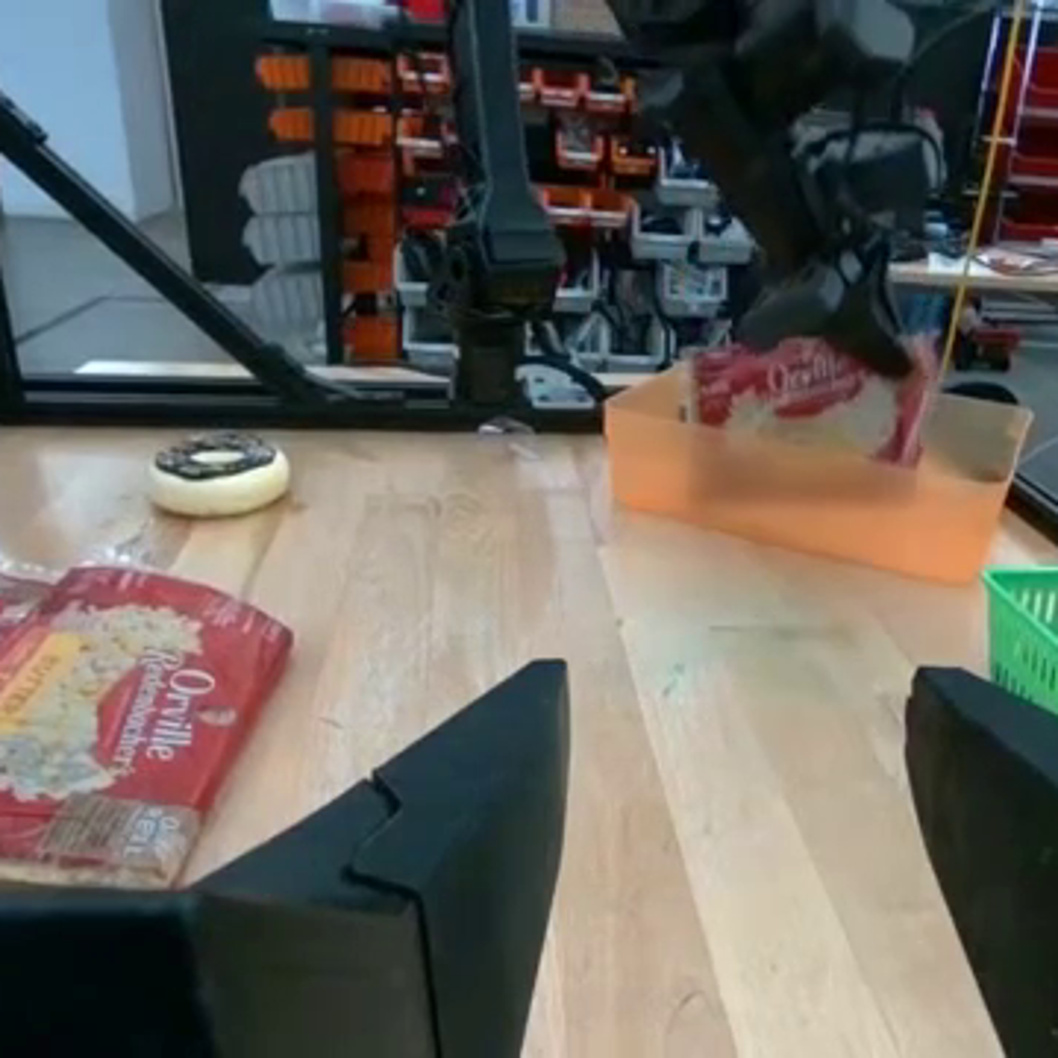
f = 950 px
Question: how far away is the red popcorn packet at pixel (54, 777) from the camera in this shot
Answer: 33.0 centimeters

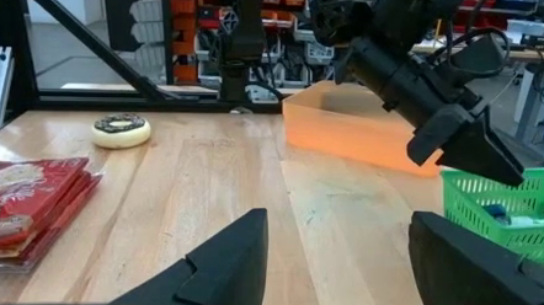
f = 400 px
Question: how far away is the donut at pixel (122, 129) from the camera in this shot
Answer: 59.0 centimeters

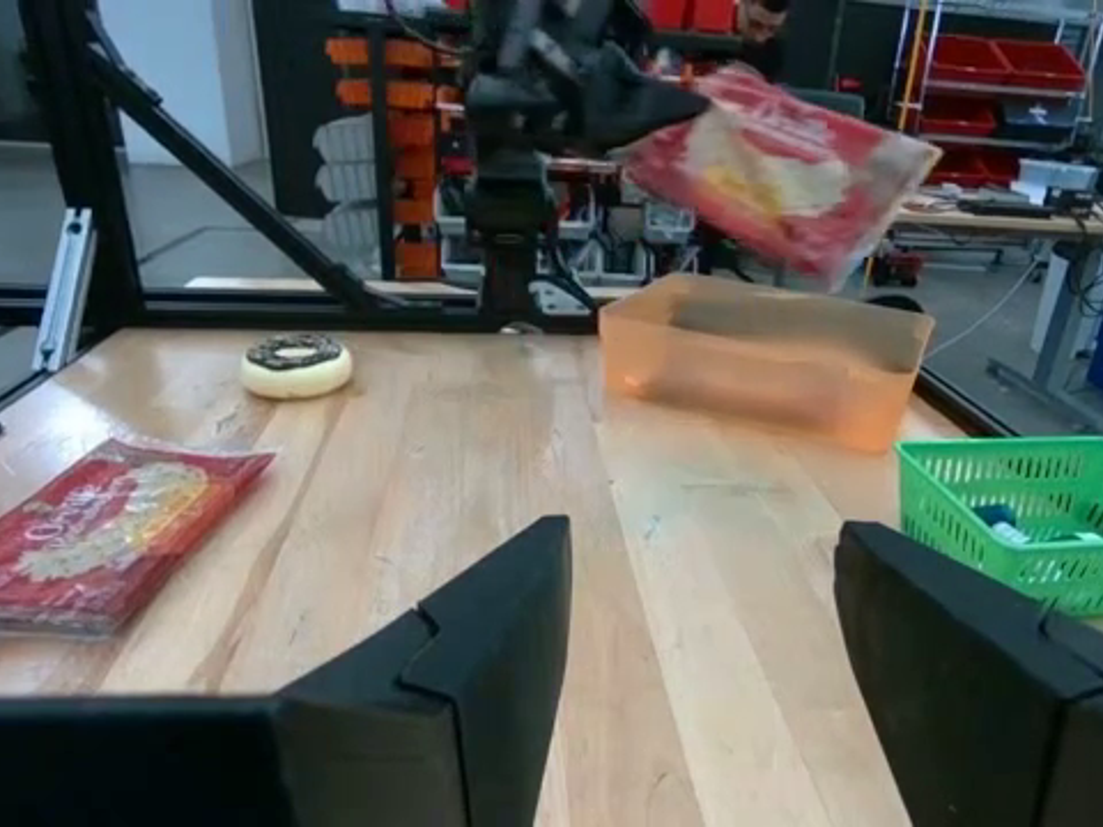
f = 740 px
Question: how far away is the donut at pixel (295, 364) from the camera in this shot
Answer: 58.5 centimeters

